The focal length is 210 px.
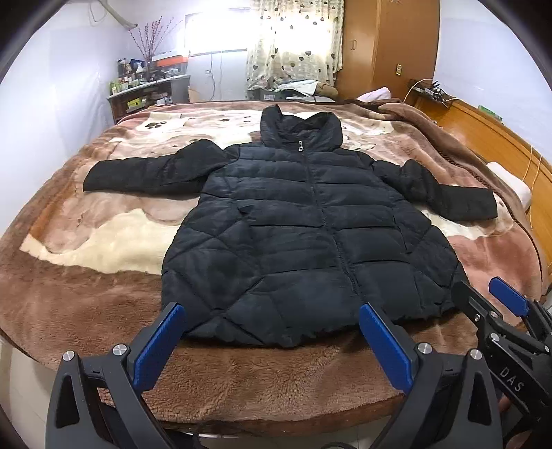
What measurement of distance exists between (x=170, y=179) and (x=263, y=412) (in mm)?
476

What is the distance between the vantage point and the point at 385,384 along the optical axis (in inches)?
7.61

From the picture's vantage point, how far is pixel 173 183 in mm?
431

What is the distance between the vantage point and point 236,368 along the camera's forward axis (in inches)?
7.79

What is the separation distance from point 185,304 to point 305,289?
0.15 metres

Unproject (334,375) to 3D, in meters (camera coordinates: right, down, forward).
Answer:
(0.072, 0.159, 0.209)

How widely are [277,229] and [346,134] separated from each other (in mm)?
695

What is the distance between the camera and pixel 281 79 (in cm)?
163.7

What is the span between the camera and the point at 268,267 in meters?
0.29

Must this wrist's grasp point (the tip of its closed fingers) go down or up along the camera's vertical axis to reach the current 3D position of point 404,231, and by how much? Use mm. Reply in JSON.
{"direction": "up", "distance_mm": 52}

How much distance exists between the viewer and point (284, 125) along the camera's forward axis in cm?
68.8

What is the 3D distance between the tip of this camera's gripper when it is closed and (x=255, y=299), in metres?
0.13

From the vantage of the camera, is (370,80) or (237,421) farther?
(370,80)

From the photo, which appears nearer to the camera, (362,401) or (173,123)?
(362,401)

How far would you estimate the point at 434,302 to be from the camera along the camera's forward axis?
0.24 m

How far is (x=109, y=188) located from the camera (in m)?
0.43

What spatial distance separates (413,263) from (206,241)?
1.084 ft

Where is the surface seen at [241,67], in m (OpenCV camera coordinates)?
(-0.307, -1.671, 1.527)

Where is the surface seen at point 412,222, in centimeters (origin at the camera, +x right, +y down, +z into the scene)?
(28.4, -3.9, 36.6)

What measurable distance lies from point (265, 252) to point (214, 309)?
11.6 centimetres

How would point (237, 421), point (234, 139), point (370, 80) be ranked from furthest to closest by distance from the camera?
point (370, 80), point (234, 139), point (237, 421)

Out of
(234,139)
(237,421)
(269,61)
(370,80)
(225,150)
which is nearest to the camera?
(237,421)

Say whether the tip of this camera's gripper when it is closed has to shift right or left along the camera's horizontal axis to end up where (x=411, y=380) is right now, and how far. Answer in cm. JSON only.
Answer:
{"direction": "right", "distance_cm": 5.1}

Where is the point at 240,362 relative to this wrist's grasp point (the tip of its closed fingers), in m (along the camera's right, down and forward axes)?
(-0.035, 0.097, 0.073)

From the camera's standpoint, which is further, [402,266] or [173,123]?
[173,123]

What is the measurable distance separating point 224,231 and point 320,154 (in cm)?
36.9

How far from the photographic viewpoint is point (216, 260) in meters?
0.28
